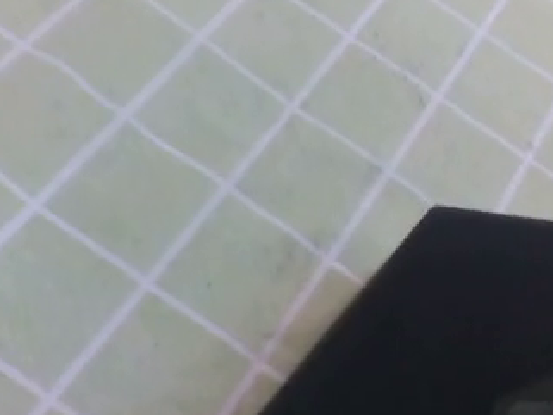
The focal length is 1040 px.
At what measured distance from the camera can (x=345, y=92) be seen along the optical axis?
14.44 inches

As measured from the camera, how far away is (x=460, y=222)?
0.30 meters

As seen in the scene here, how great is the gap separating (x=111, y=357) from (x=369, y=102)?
14.4 cm

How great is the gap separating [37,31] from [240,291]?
10.8cm

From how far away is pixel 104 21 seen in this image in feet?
1.12

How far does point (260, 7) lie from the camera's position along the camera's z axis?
37.5cm

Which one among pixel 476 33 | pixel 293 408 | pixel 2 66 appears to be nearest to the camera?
pixel 293 408

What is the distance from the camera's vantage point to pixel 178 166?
32.0 centimetres

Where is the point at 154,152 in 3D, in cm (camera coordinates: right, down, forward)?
(-3.8, -1.7, 31.9)

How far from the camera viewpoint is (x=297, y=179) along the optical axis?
33.5 centimetres

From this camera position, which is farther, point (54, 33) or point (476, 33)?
point (476, 33)

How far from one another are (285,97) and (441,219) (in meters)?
0.08

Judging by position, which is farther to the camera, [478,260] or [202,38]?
[202,38]

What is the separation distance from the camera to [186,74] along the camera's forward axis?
1.125 ft

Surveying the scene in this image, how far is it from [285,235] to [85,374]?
8.3 centimetres

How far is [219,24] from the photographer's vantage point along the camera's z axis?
362 millimetres

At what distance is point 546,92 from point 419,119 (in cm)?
6.5

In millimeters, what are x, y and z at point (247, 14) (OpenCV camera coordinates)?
(-11, -68, 370)

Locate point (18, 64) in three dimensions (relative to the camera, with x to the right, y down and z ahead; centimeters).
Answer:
(-8.0, -4.4, 31.8)

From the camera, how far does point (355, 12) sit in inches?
15.48

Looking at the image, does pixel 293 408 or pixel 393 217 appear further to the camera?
pixel 393 217

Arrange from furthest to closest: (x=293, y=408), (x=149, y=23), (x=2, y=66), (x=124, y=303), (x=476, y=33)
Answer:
(x=476, y=33) > (x=149, y=23) > (x=2, y=66) > (x=124, y=303) > (x=293, y=408)

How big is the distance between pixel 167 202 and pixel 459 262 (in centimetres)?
8.7
